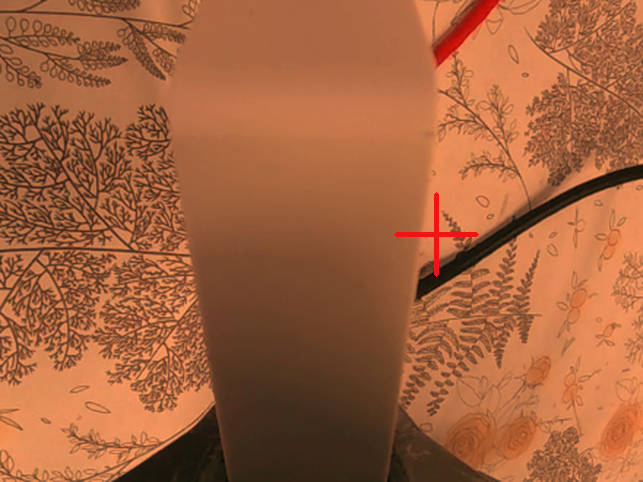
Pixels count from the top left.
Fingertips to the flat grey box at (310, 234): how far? 9.1 cm
